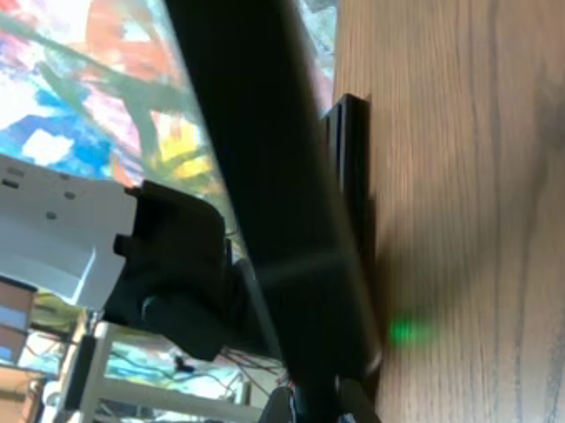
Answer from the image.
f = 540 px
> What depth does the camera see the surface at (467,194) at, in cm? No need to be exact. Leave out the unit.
32
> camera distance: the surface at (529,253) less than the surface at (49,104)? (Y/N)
Y.
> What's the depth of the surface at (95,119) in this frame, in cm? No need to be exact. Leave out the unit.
115
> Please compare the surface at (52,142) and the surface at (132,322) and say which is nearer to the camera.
surface at (132,322)
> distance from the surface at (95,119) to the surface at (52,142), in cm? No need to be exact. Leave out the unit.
15
